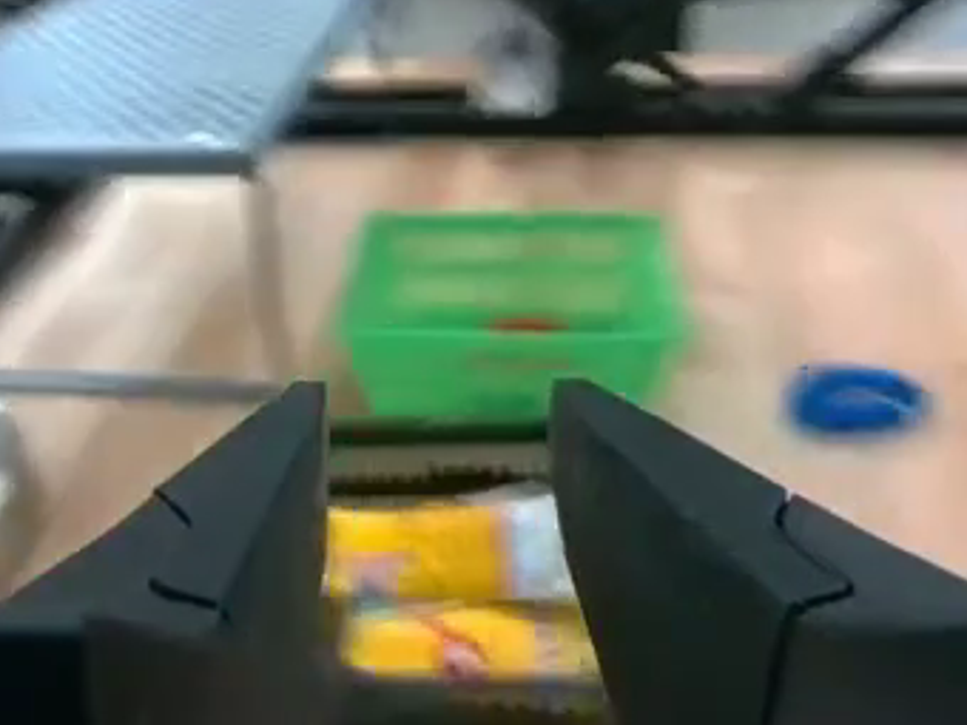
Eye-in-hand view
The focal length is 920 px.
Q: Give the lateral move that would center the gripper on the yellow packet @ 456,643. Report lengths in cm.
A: 2 cm right
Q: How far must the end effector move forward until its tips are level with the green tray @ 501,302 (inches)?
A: approximately 14 in
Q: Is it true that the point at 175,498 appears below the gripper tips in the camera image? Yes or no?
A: yes
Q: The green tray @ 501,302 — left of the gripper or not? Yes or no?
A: no
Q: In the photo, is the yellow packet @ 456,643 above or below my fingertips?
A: below
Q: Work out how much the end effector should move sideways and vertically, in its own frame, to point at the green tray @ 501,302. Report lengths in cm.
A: 6 cm right; 14 cm down
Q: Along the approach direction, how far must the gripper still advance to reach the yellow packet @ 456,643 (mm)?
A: approximately 131 mm
